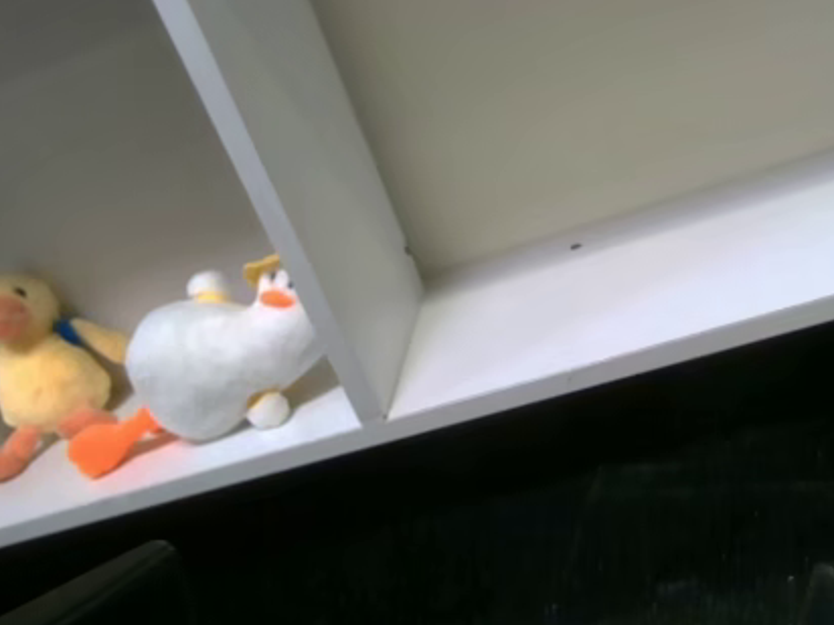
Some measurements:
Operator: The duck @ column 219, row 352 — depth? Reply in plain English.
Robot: Estimated at 0.322 metres.
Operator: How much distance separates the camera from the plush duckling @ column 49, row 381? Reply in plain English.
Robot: That's 0.412 metres.
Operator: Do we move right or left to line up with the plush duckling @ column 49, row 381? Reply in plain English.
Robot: I'm going with left.
